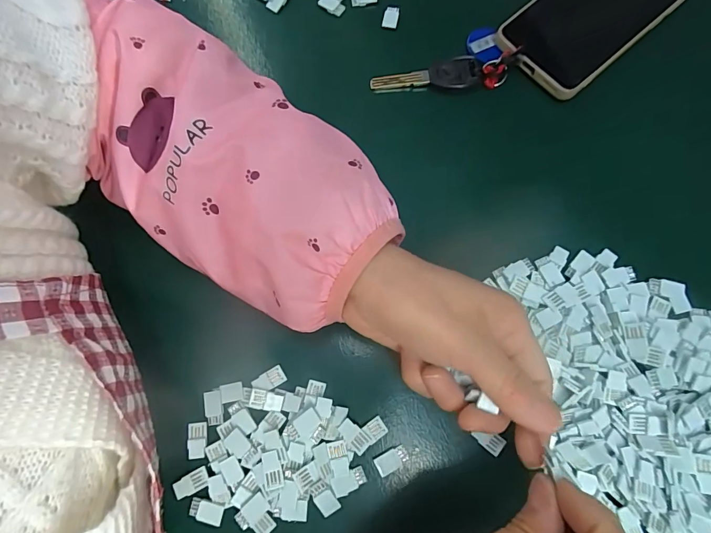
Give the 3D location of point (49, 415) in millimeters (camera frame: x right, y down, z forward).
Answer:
(-136, 66, 175)

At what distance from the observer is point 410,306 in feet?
0.60

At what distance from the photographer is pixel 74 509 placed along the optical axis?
18.9cm

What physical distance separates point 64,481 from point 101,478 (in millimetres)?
27

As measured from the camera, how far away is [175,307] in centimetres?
31.3

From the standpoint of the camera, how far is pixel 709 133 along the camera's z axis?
48.5 centimetres

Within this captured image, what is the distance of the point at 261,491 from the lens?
0.778 feet

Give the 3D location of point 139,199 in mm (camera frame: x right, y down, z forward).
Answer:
(-123, -38, 225)

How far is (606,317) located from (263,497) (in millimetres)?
241

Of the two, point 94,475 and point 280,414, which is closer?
point 94,475

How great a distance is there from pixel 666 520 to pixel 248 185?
0.959 feet

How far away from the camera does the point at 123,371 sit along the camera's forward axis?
212 millimetres

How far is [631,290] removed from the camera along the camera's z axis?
0.26 meters

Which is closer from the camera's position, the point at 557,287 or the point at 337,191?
the point at 337,191

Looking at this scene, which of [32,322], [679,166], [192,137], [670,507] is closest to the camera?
[32,322]

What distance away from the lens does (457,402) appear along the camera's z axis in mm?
210

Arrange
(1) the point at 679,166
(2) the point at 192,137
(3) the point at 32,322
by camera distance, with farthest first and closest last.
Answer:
(1) the point at 679,166 → (2) the point at 192,137 → (3) the point at 32,322

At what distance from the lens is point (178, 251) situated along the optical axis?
0.24 meters

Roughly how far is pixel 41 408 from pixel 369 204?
0.568 feet

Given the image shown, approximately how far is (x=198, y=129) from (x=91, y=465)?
182 mm

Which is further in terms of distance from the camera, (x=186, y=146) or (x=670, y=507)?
(x=670, y=507)

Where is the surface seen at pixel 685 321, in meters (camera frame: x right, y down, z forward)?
(0.210, 0.035, 0.251)

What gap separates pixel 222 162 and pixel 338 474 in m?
0.19
